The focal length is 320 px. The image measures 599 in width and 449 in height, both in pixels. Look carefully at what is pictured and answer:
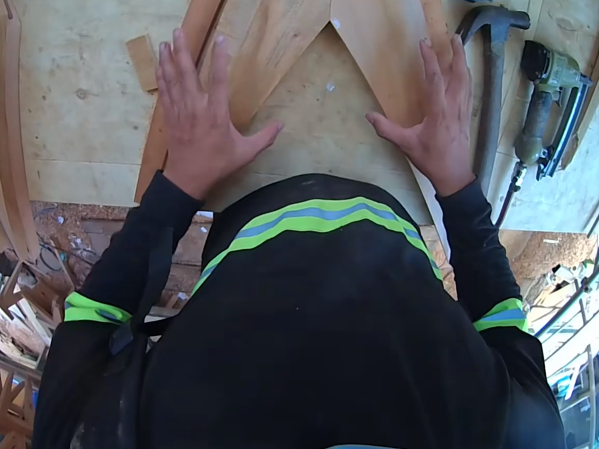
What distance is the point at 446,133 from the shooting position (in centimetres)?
31.8

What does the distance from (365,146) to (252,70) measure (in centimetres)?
19.5

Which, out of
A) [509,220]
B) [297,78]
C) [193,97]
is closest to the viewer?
[193,97]

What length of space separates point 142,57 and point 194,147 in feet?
0.493

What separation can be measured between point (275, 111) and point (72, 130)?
1.039 ft

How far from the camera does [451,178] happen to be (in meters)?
0.339

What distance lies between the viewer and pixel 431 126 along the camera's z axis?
31.9 cm

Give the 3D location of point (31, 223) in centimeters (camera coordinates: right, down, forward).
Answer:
(-54.1, 0.2, 47.7)

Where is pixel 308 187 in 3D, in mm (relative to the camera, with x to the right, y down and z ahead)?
(11, -41, 362)

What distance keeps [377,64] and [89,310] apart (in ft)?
1.421

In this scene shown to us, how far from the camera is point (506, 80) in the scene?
35.9 centimetres

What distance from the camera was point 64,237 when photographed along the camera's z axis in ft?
5.225

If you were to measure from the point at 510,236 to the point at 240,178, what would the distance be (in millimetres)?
2124

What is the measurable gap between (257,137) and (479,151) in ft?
1.104

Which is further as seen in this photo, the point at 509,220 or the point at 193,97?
the point at 509,220

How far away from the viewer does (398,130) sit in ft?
1.138

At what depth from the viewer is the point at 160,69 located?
304mm

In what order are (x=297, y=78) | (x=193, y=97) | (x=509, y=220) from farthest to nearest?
(x=509, y=220) > (x=297, y=78) > (x=193, y=97)

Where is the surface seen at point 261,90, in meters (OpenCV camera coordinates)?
(-0.041, -0.155, 0.343)

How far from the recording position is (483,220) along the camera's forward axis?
0.343 meters

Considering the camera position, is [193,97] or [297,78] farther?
[297,78]

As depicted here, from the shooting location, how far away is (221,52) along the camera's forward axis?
0.276 m
